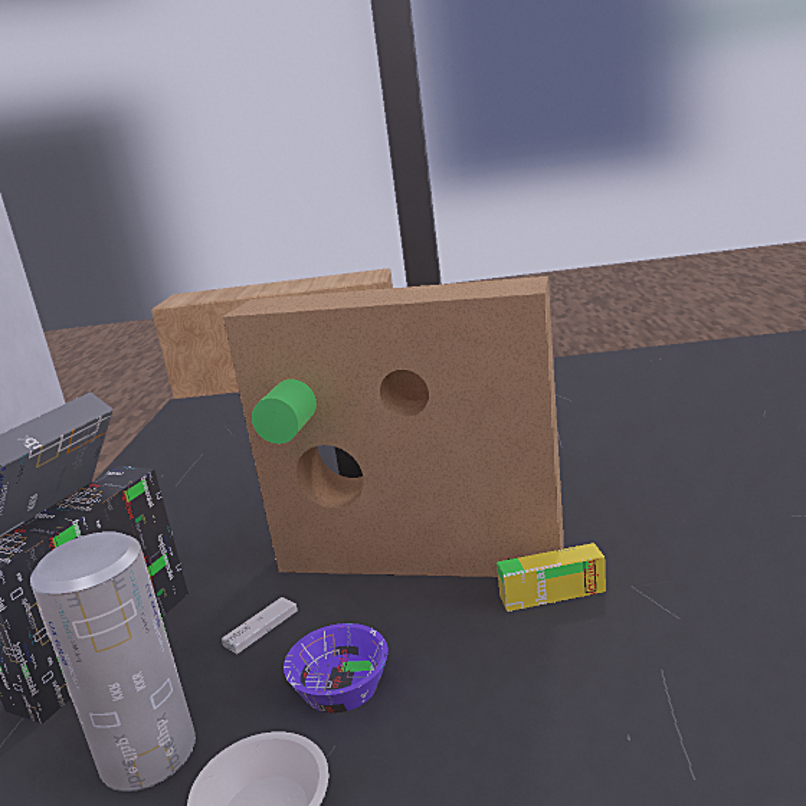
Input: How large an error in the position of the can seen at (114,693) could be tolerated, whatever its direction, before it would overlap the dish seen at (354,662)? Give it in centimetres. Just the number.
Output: 5.7
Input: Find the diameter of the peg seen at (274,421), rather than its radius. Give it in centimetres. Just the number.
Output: 3.3
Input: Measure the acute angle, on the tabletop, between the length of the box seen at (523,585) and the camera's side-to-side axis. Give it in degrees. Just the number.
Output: 8
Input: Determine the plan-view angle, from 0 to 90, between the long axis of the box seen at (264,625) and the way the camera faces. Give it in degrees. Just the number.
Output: 44
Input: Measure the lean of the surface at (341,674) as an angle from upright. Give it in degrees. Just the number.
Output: 90
